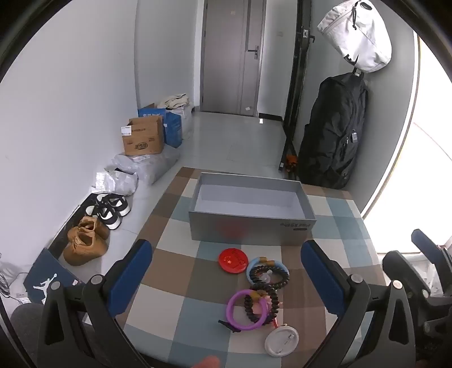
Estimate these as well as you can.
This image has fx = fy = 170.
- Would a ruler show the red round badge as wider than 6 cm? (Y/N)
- N.
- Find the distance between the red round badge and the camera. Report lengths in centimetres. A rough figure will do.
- About 23 cm.
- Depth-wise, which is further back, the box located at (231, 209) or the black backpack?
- The black backpack.
